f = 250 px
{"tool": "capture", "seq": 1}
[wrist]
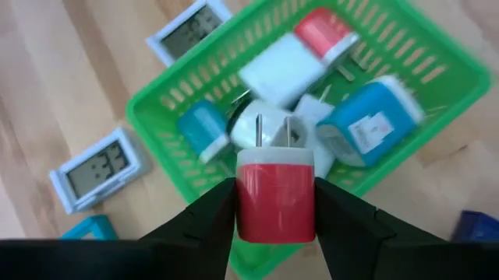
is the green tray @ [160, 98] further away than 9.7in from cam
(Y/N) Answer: N
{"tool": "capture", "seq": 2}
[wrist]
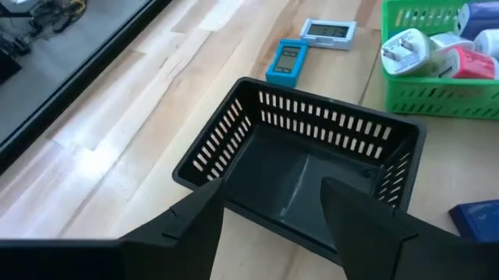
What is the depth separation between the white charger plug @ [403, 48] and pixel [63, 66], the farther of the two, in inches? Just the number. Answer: 33.9
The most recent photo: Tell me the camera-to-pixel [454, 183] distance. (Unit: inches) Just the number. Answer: 7.8
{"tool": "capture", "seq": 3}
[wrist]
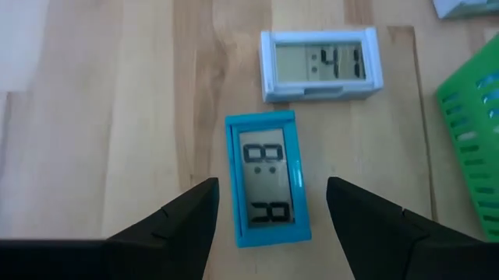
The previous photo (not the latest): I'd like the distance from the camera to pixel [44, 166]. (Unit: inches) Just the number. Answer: 11.6
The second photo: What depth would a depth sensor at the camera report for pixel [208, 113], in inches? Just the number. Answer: 11.3
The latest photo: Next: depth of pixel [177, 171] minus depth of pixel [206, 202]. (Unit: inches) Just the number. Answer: 1.8
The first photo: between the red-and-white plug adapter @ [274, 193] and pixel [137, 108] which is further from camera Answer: pixel [137, 108]
